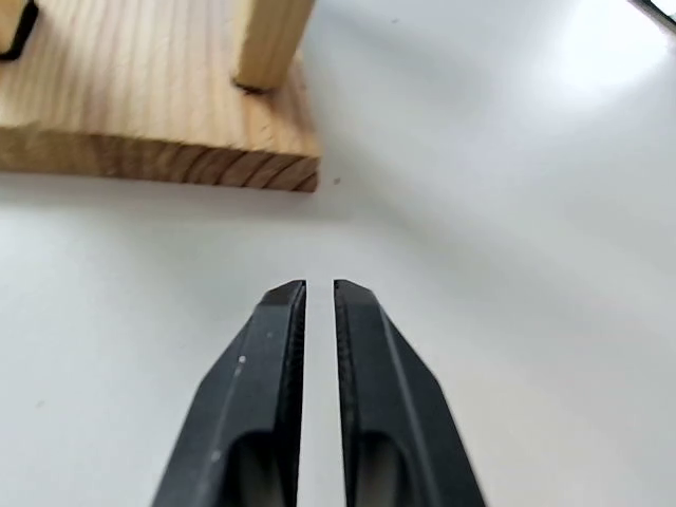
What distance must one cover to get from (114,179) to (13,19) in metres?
0.07

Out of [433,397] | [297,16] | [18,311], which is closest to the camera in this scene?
[433,397]

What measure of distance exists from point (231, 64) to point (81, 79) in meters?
0.06

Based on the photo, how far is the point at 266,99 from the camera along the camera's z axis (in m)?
0.14

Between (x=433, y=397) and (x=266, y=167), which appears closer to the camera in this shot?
(x=433, y=397)

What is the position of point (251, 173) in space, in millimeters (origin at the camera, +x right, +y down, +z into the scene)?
(-33, -40, 131)

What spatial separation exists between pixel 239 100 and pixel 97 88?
0.05 meters

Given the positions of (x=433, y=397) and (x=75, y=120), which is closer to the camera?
(x=433, y=397)

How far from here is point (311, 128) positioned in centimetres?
13.5

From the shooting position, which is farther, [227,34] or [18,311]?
[227,34]

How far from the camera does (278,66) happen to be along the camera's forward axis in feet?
0.43

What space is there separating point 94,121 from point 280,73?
7.2 centimetres

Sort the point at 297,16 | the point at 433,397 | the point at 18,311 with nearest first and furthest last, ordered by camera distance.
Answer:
the point at 433,397 < the point at 18,311 < the point at 297,16

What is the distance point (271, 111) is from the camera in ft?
0.43

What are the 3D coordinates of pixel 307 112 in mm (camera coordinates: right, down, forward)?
(-10, -68, 138)

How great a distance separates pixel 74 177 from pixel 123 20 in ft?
0.23

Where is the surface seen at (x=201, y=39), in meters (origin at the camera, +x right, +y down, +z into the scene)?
(-0.056, -0.100, 0.138)

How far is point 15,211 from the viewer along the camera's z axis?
0.11 m

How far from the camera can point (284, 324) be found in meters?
0.07

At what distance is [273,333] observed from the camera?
0.223ft

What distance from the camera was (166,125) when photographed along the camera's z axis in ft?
0.38

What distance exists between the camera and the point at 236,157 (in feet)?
0.41

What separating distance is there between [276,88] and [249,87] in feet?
0.04
